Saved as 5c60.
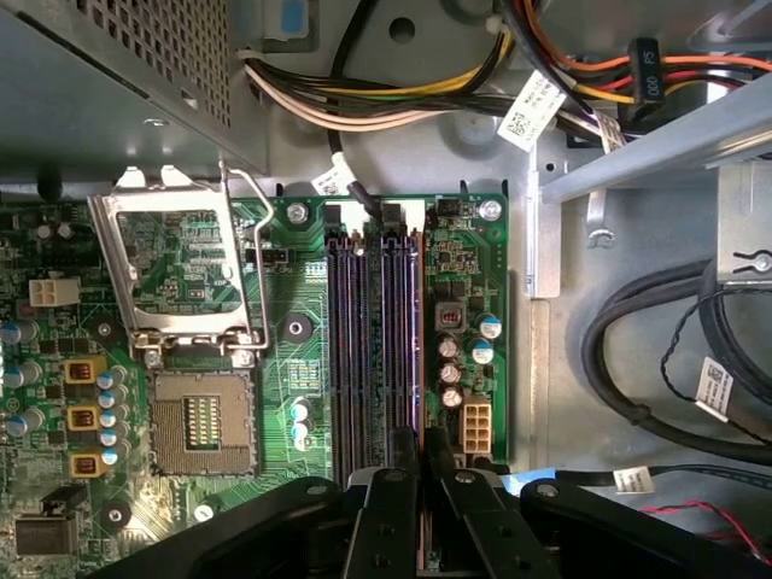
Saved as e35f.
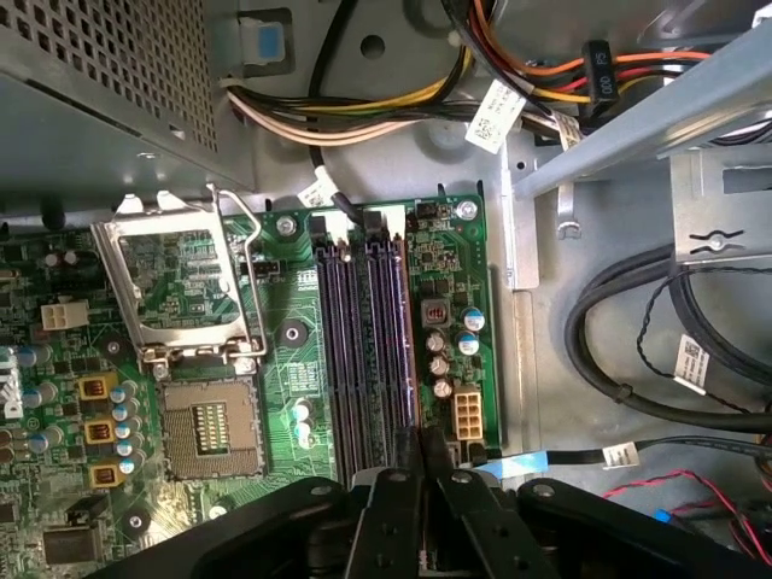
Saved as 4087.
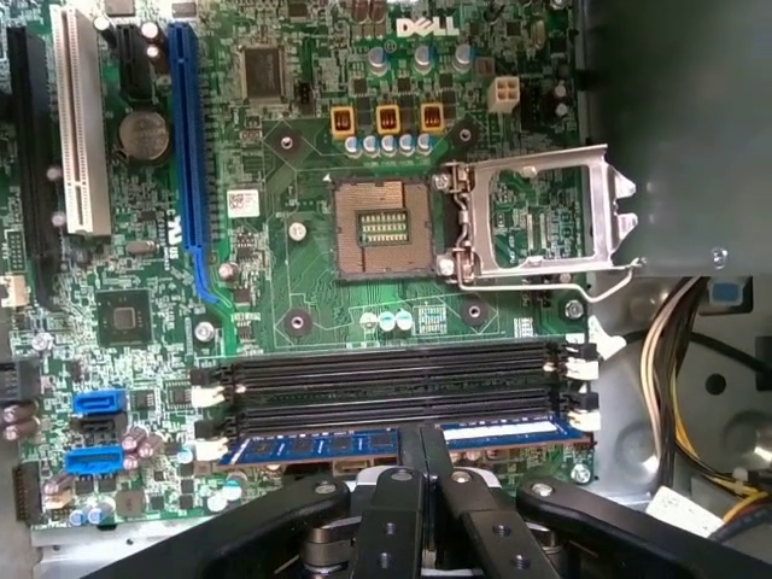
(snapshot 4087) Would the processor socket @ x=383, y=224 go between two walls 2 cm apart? no
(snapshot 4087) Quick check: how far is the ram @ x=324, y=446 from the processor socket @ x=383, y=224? Between the ram @ x=324, y=446 and the processor socket @ x=383, y=224, the distance is 9.2 cm.
